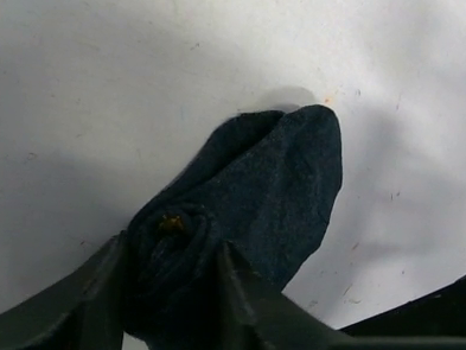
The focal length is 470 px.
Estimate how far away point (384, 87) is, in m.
0.220
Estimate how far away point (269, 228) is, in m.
0.179
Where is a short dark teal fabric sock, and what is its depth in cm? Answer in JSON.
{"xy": [260, 186], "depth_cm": 17.0}
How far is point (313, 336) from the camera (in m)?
0.074
